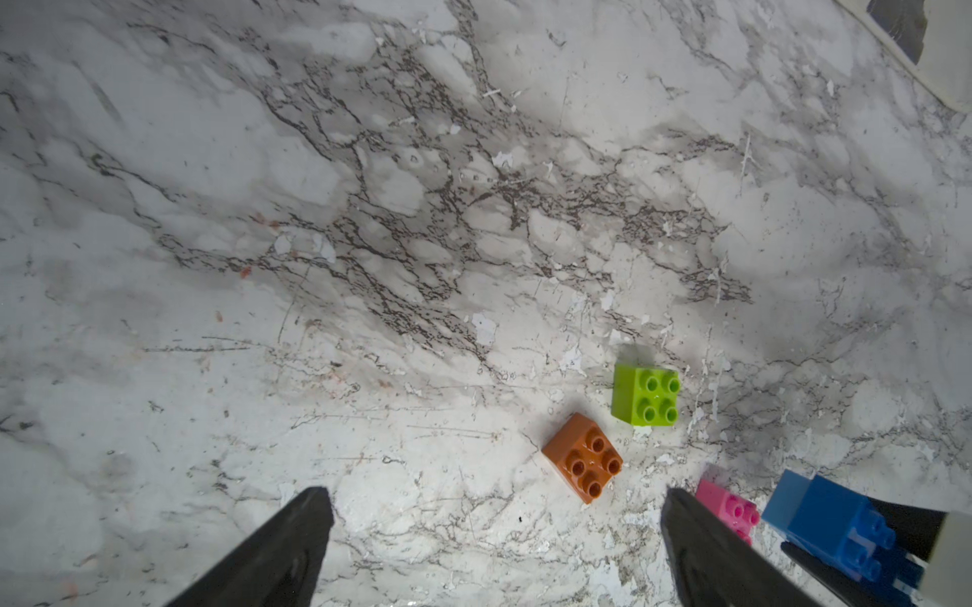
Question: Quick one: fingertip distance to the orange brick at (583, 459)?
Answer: That's about 0.109 m.

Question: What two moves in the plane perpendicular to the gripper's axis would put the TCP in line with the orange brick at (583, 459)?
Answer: Go 0.051 m to the right and 0.065 m down.

